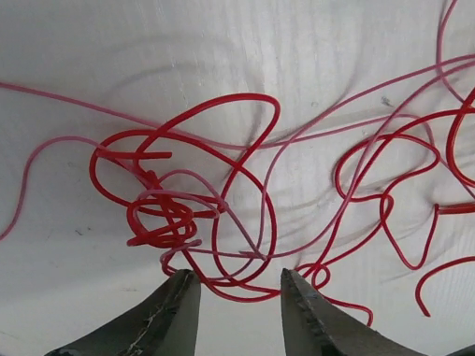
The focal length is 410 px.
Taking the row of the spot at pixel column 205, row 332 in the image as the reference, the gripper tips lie above it.
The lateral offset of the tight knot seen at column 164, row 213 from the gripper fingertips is 1.1 in left.
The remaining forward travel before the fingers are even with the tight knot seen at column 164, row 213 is 0.7 in.
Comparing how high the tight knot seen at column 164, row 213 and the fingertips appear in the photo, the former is higher.
